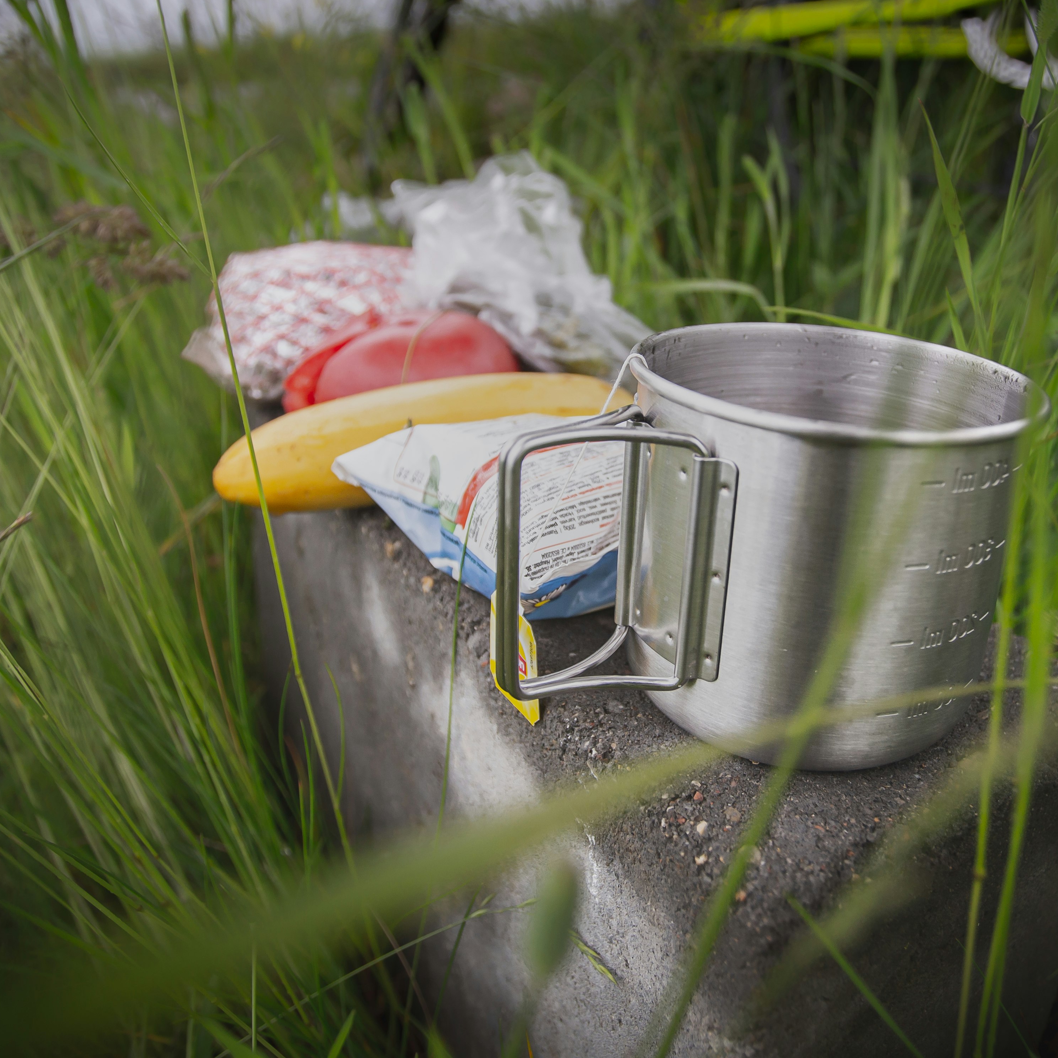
Prompt: The yellow banana less wide than 6.2 centimeters? (yes/no)
Response: yes

Prompt: Tell me the width of the stainless steel mug in the real world. Use centimeters.
Response: About 10.3 centimeters across.

Prompt: Distance of the yellow banana from the lens, in centimeters?
Response: 35.4 centimeters, roughly.

